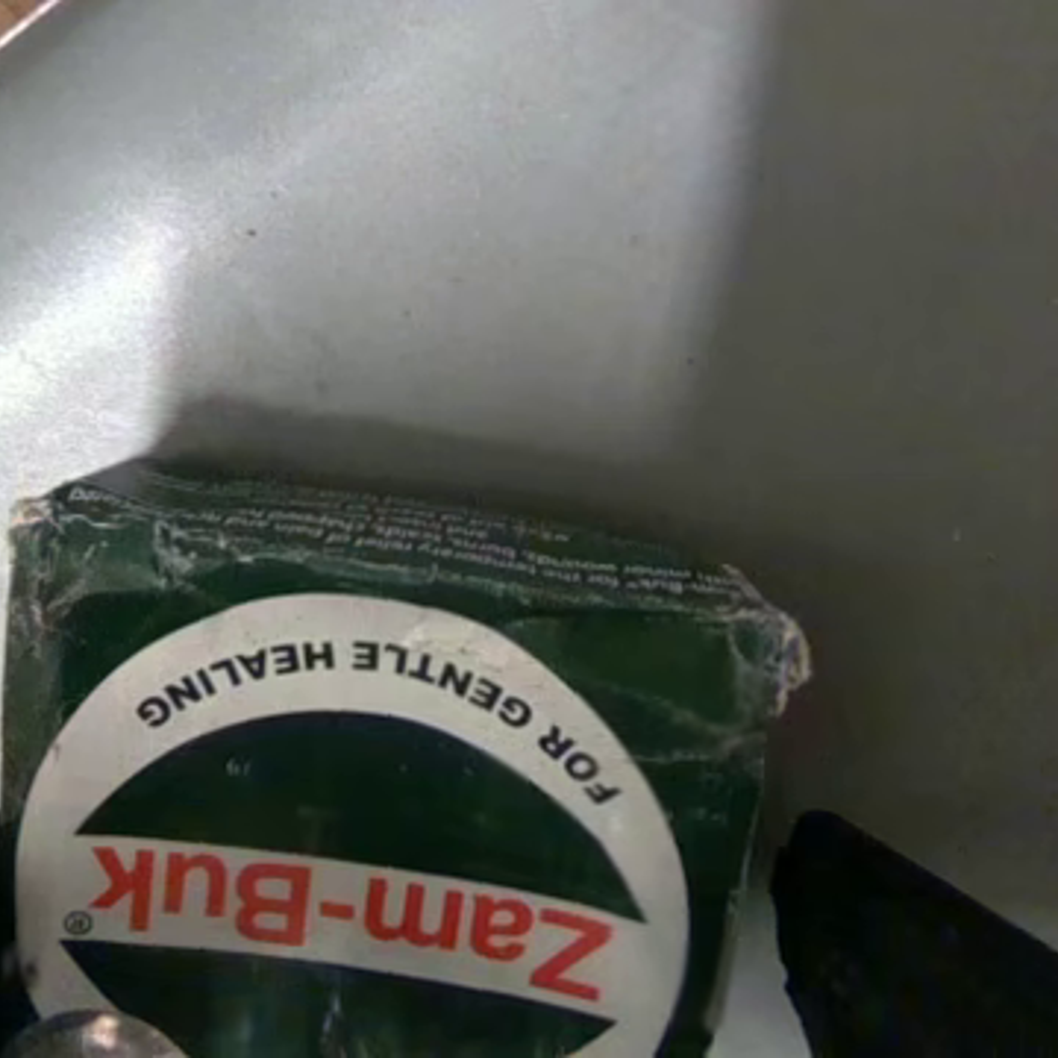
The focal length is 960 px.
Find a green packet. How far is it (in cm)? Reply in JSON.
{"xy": [383, 715], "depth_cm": 7.3}
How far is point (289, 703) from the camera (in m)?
0.073
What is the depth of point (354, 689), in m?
0.073
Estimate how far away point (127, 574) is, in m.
0.074
